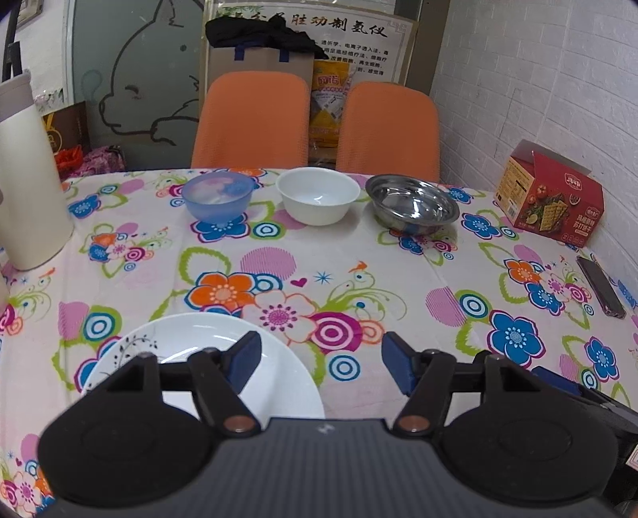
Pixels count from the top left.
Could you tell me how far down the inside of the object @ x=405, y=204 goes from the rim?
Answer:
3.1 cm
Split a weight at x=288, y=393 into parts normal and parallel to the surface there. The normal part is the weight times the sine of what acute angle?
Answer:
38 degrees
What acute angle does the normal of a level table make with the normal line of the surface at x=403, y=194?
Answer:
34 degrees
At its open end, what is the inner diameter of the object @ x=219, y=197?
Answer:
9.5 cm
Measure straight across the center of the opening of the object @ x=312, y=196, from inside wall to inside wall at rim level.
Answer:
10.6 cm
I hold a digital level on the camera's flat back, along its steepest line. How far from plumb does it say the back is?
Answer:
40 degrees
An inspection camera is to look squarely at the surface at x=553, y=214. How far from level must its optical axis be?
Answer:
1 degree
